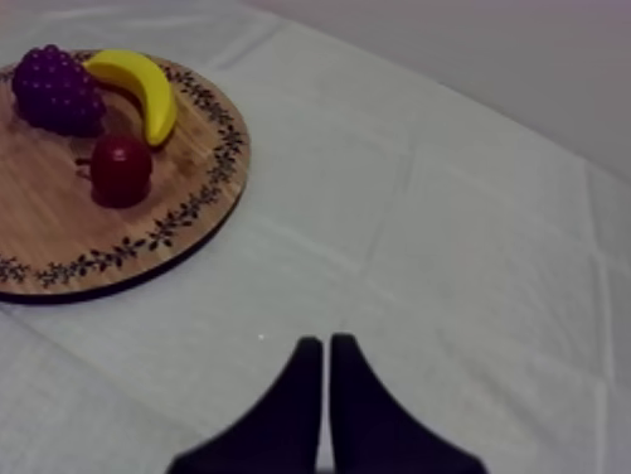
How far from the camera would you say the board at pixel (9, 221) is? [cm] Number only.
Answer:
29.8
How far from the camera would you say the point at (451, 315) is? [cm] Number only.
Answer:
34.0
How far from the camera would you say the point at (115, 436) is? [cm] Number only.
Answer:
22.9
